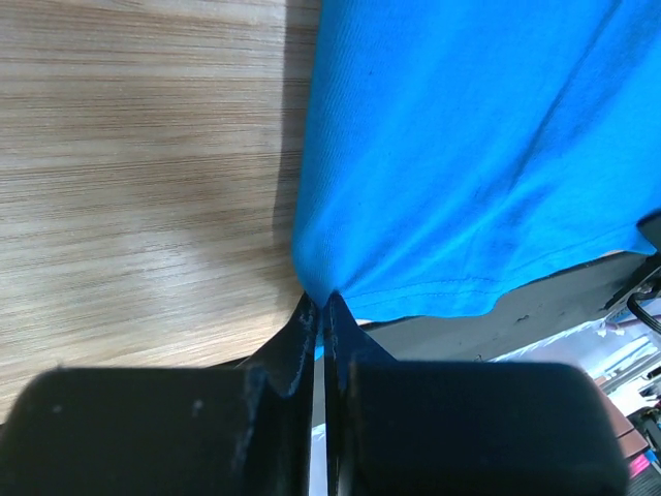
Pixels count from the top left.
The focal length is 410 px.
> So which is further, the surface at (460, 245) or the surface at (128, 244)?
Probably the surface at (460, 245).
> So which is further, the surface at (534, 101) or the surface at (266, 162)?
Probably the surface at (534, 101).
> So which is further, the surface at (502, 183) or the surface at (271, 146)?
Probably the surface at (502, 183).
